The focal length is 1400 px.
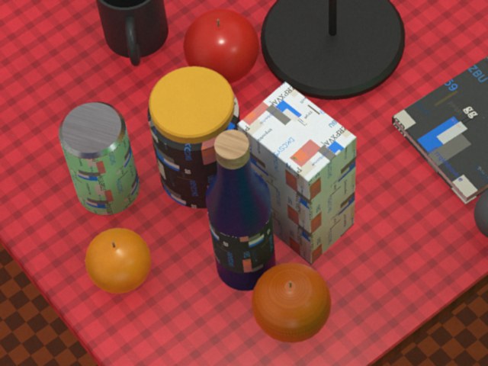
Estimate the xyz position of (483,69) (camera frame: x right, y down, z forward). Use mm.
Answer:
(256, -121, 1501)

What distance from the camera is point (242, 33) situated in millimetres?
1475

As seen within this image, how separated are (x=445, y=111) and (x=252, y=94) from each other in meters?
0.208

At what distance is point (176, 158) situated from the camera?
1.365m

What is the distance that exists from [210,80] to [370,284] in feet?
0.848

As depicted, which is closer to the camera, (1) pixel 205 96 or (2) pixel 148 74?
(1) pixel 205 96

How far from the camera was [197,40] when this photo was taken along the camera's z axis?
1475mm

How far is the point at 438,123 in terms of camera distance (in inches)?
57.89

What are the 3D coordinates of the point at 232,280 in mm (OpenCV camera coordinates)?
(-11, 96, 1385)

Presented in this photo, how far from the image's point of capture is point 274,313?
51.95 inches

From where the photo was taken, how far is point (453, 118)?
147.2 cm

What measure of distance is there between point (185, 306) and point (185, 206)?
115 millimetres

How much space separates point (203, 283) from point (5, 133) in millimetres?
284

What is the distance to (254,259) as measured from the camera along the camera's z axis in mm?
1346

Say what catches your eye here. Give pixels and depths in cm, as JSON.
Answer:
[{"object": "mug", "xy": [133, 27], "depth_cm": 147.9}, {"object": "jar", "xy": [190, 130], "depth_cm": 133.3}]

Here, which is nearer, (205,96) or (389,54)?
(205,96)

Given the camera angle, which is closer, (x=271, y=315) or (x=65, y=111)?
(x=271, y=315)

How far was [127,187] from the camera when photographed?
1.422 meters
